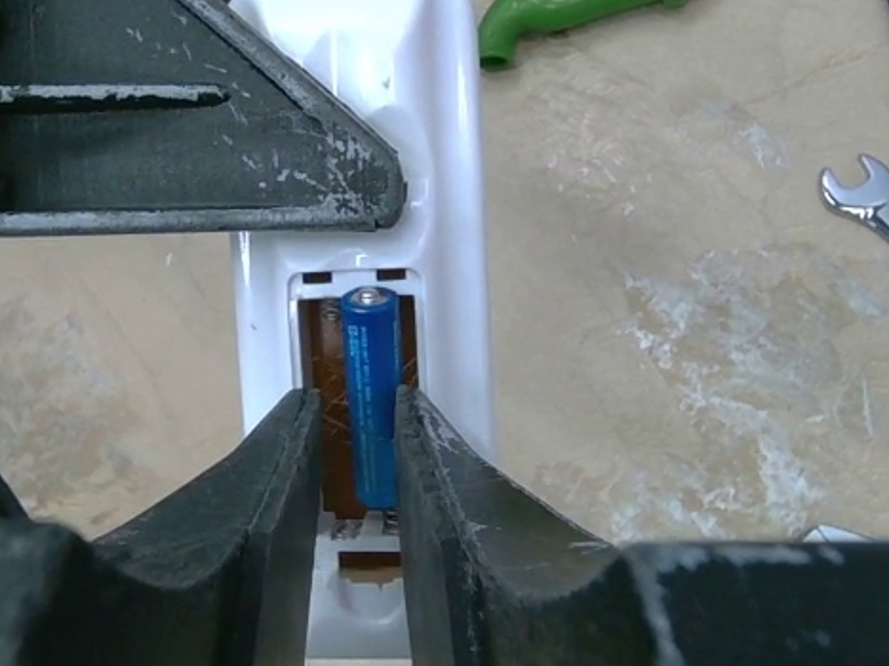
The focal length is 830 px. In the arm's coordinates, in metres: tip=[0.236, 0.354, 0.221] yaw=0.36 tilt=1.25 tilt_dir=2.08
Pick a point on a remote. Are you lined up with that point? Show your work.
Remote: at (454, 139)
Where the gripper would land if lowered straight down: (353, 410)
Error right in the picture ≈ 0.024 m
Error up in the picture ≈ 0.044 m
Picture right, in the arm's axes = (cos(yaw), sin(yaw)) = (cos(0.36), sin(0.36)) = (0.936, 0.352)
Picture up, in the arm's axes = (-sin(yaw), cos(yaw)) = (-0.352, 0.936)
Move = error right · picture right + error up · picture up = 0.024 · (0.936, 0.352) + 0.044 · (-0.352, 0.936) = (0.007, 0.050) m
New position = tip + move = (0.236, 0.354) + (0.007, 0.050) = (0.243, 0.404) m
Distance to move = √(0.007² + 0.050²) = 0.050 m
Lined up (within 0.02 m)? 0.050 ≥ 0.02, so no
